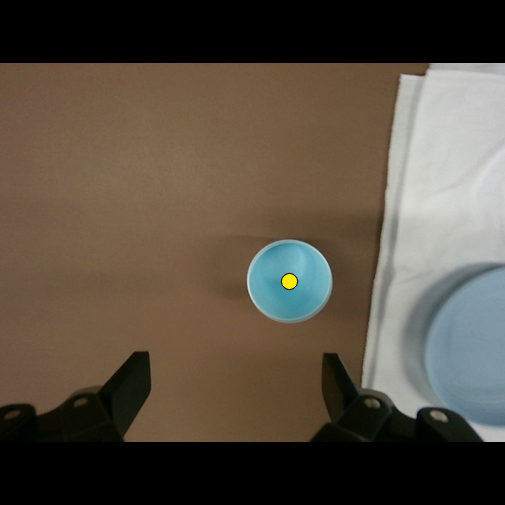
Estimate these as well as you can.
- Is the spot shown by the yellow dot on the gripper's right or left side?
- Right.
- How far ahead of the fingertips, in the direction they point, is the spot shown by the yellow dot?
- 7.8 inches.
